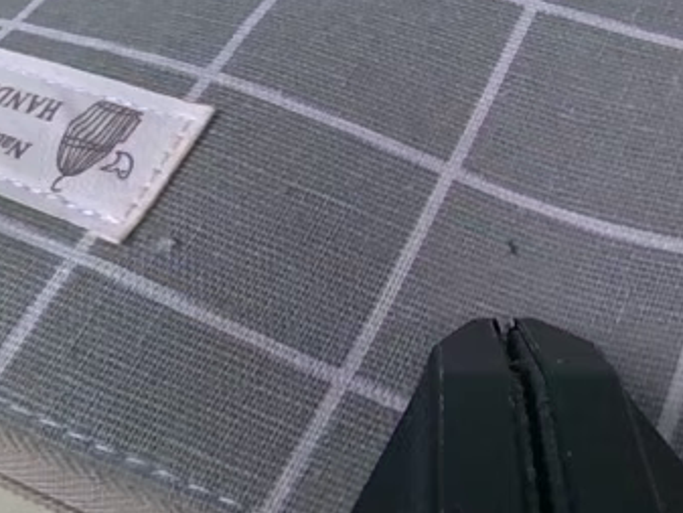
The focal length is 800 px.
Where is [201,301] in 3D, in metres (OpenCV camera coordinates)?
(-0.018, 0.006, 0.104)

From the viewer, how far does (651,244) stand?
0.338 feet

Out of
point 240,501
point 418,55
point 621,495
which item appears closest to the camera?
point 621,495

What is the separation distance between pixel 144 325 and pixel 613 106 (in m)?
0.074

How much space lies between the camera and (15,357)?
0.104 meters

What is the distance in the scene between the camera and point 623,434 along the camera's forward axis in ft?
0.218

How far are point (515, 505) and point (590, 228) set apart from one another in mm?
55

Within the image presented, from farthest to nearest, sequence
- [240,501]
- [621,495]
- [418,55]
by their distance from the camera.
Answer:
1. [418,55]
2. [240,501]
3. [621,495]

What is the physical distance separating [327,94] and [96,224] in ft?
0.128

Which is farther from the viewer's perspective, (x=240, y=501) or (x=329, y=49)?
(x=329, y=49)

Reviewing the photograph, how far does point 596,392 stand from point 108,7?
112 millimetres

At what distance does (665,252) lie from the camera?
10.2cm

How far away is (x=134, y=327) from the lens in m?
0.103

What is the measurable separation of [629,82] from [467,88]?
25 mm

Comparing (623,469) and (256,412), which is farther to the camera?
(256,412)

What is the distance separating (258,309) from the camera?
103mm

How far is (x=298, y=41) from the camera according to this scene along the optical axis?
0.132 meters

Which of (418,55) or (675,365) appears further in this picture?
(418,55)

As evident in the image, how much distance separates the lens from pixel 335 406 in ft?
0.308

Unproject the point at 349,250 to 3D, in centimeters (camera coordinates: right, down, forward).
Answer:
(0.1, -0.1, 10.7)

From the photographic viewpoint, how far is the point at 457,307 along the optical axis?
0.332 feet

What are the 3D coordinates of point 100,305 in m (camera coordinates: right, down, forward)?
(-0.031, 0.006, 0.106)
